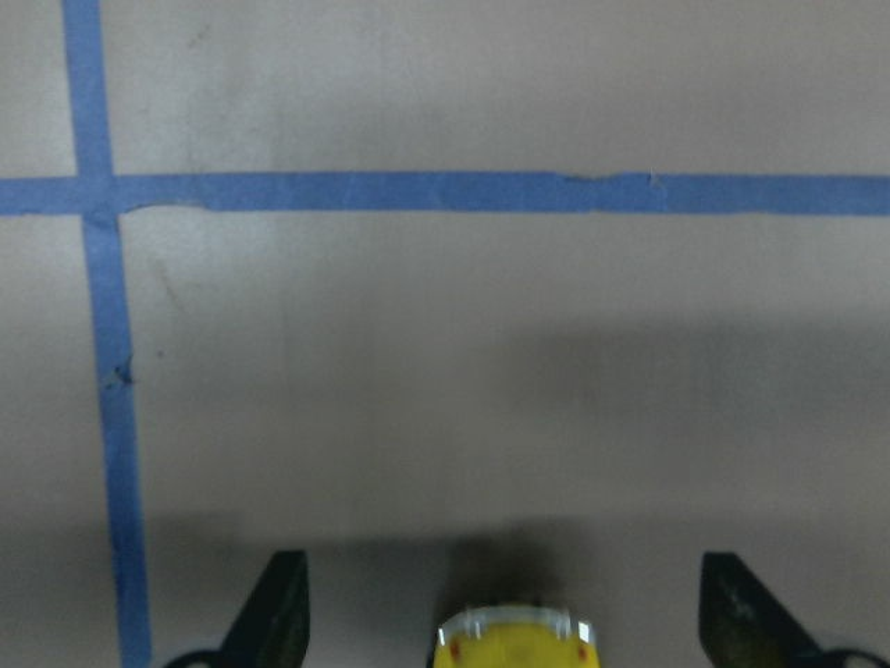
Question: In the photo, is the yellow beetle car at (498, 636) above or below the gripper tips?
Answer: below

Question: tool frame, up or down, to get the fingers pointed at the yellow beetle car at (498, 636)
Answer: down

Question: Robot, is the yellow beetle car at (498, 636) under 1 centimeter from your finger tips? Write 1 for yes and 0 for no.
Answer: 0

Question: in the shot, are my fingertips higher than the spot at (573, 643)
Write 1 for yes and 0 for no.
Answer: 1

